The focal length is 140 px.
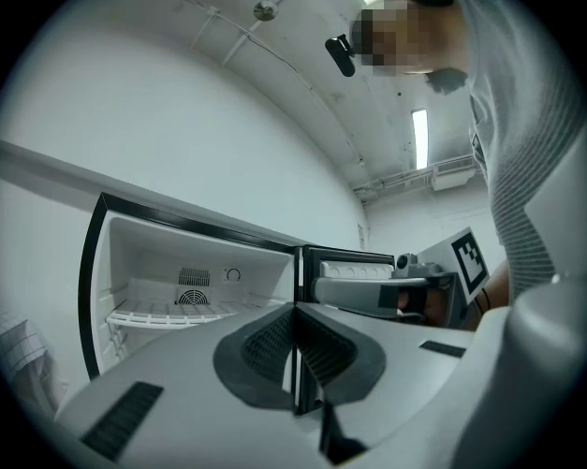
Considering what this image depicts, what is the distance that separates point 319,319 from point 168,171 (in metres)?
0.905

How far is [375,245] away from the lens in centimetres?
326.4

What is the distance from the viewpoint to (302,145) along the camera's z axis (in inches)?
60.30

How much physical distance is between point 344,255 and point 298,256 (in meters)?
0.126

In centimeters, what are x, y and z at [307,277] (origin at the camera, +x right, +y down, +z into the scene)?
(3.4, 10.4, 33.3)

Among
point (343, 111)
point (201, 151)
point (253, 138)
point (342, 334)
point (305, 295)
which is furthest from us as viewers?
point (343, 111)

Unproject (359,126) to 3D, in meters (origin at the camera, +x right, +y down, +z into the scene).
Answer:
(1.029, -1.685, 1.775)

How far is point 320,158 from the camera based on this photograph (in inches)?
71.27

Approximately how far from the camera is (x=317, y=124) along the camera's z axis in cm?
172.7

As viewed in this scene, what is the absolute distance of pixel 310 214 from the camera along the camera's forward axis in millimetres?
1439

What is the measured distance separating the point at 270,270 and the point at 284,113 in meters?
1.793

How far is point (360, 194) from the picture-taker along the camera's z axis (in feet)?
10.379

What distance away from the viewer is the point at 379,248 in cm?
320.0

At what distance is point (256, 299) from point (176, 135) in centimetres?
97.5

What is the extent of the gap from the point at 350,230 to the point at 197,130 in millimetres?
2244

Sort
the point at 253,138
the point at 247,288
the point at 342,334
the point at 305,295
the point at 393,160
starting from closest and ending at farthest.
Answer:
the point at 342,334 < the point at 305,295 < the point at 247,288 < the point at 253,138 < the point at 393,160

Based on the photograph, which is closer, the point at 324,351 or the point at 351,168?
the point at 324,351

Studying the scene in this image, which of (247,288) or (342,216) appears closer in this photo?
(247,288)

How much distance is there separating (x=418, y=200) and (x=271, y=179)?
369.3cm

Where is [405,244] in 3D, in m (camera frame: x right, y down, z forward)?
(2.652, 0.249, 2.832)

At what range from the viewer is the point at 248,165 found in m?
0.945

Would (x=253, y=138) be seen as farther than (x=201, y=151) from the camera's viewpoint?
Yes

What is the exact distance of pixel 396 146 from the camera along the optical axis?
6.547ft
